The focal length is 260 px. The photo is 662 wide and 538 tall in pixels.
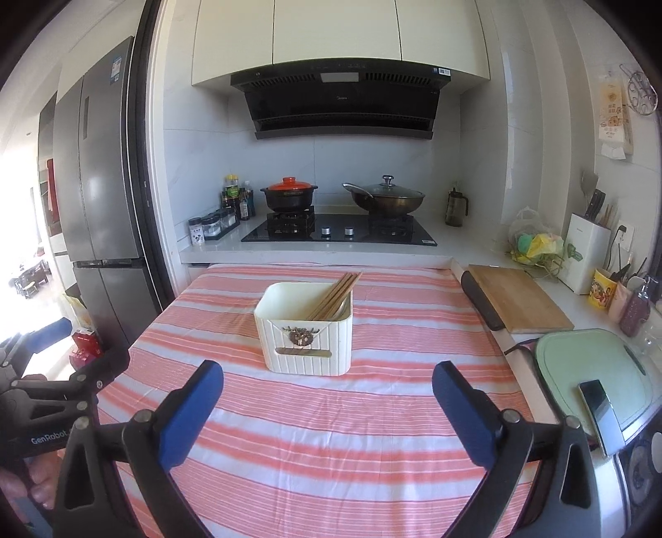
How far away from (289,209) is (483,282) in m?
0.80

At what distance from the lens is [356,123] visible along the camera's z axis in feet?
3.39

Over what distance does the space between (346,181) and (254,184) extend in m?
0.51

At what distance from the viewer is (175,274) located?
34.80 inches

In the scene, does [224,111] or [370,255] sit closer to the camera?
[370,255]

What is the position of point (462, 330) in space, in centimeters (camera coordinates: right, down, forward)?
(32.1, 10.5, 53.3)

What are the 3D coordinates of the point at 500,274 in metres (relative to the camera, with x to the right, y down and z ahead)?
(0.514, -0.035, 0.623)

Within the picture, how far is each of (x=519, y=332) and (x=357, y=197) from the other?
79.1 centimetres

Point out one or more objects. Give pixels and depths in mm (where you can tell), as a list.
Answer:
- cloth (331, 435): 336 mm
- cream ribbed holder (308, 331): 394 mm
- dark bronze wok (387, 199): 901 mm
- grey fridge (104, 186)
- orange-red lid (290, 184): 1017 mm
- pale green lid (596, 373)

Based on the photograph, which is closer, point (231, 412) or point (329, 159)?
point (231, 412)

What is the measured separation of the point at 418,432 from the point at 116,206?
1.25 m

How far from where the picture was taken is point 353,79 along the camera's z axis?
2.668 ft

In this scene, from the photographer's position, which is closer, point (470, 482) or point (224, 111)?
point (470, 482)

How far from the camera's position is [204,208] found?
1.06 meters

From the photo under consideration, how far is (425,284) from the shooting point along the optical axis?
732 mm

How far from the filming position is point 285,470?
0.924 feet

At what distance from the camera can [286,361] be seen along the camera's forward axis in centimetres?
43.4

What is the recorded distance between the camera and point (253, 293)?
0.71m
